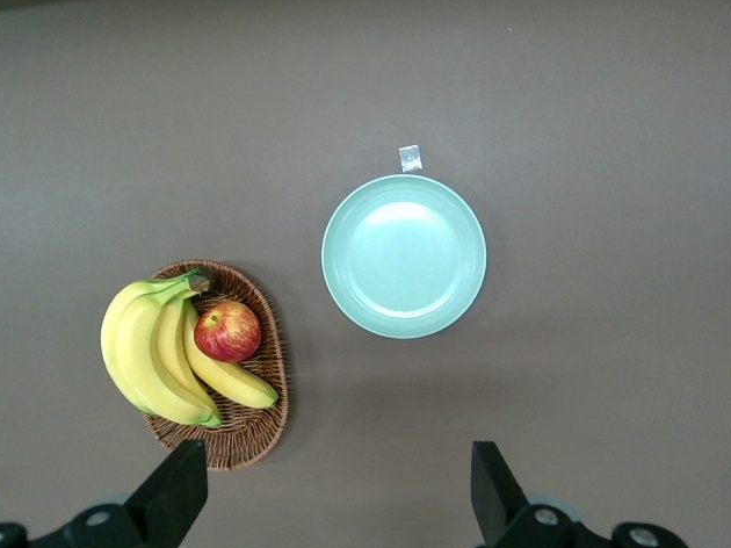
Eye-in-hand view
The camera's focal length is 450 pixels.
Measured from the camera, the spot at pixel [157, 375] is 50.3 centimeters away.
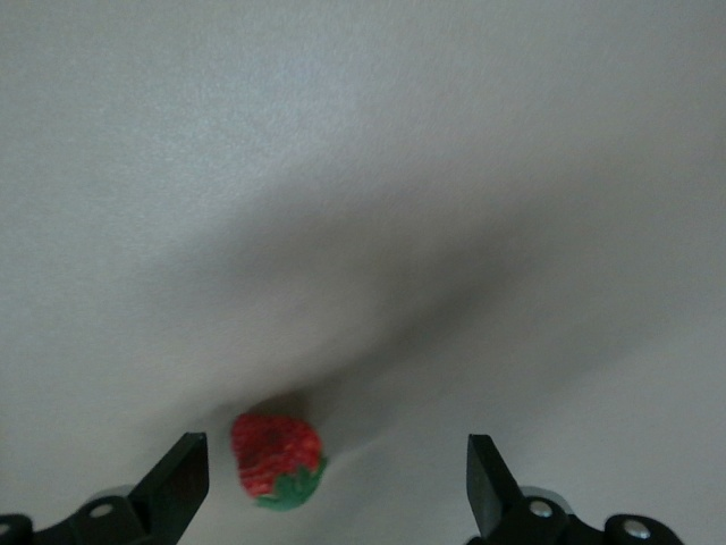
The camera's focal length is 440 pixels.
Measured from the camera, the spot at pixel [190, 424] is 17.1 centimeters away.
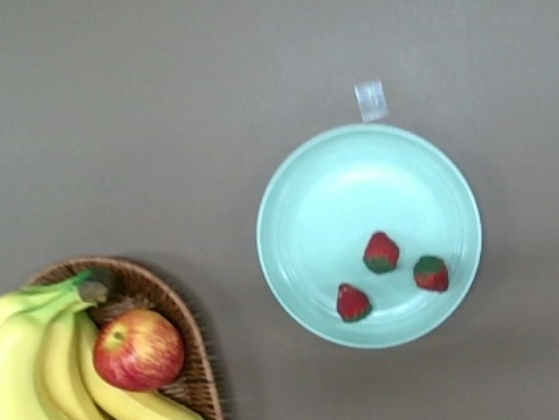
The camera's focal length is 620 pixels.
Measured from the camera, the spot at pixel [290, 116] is 56.1 centimeters away.
